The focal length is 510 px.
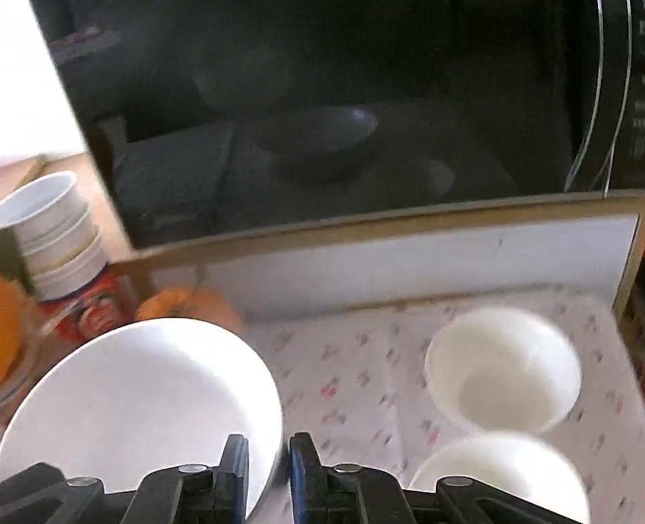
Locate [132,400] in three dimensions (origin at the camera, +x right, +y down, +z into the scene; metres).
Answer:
(-0.074, 0.053, 0.182)

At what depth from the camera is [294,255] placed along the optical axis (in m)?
0.447

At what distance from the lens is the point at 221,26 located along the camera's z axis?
11.14 inches

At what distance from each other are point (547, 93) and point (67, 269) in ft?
1.244

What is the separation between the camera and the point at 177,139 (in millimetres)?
325

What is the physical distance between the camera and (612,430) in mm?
329

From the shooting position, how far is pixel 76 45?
27.4 centimetres

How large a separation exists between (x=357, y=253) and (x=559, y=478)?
253mm

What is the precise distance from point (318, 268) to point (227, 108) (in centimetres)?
18.3

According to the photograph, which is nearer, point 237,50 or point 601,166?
point 237,50

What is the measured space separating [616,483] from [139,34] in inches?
17.33

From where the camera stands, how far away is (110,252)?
452 mm

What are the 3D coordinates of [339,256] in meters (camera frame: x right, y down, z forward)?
(0.015, -0.005, 0.448)

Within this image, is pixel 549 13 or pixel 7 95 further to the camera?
pixel 7 95

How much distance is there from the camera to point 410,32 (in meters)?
0.295

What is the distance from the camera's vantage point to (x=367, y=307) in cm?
47.9

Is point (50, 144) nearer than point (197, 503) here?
No

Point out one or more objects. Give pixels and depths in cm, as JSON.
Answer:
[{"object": "white plate", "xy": [137, 406], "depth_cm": 18.2}]
